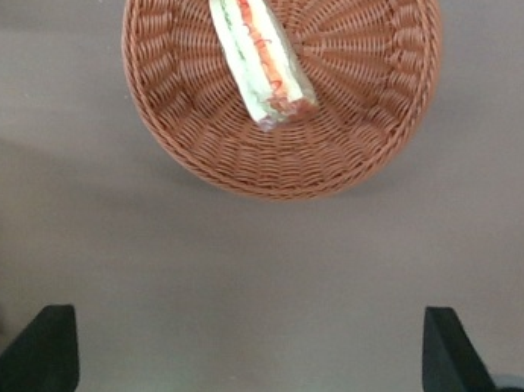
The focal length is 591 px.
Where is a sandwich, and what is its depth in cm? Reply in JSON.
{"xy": [260, 51], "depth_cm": 50.0}
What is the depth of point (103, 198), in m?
0.64
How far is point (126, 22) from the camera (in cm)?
53.8
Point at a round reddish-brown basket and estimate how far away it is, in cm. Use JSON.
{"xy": [363, 12], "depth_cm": 57.4}
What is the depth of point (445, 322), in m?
0.13
